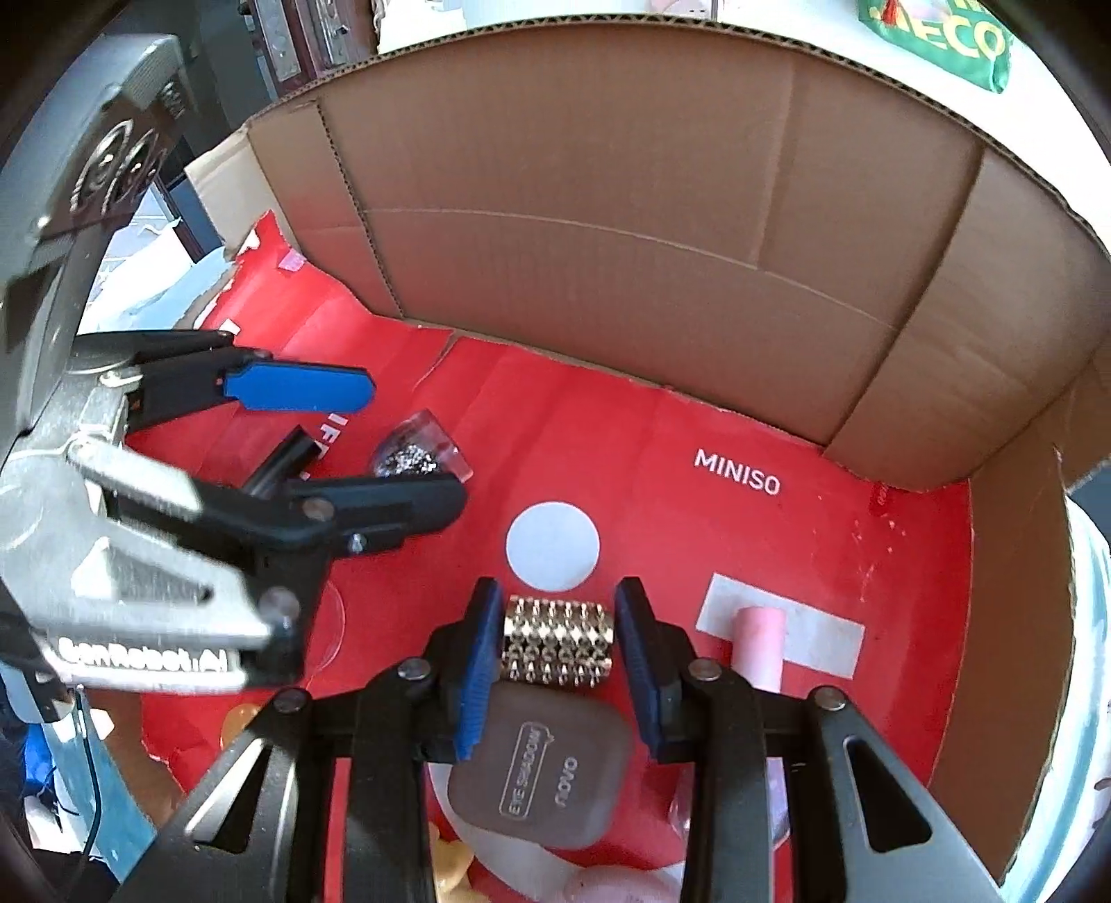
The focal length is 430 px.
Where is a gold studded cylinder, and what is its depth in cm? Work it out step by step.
Location: (557, 644)
Endpoints: (505, 638), (611, 648)
Span in the image = sqrt((611 - 505)^2 + (648 - 638)^2) = 106 px
Real span: about 2.8 cm
Depth = focal length * real span / span in the image = 430 * 2.8 / 106 = 11.4 cm
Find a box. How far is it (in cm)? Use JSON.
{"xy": [800, 246], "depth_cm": 8.7}
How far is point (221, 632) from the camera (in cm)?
5.0
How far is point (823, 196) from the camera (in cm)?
7.1
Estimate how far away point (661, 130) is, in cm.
7.7
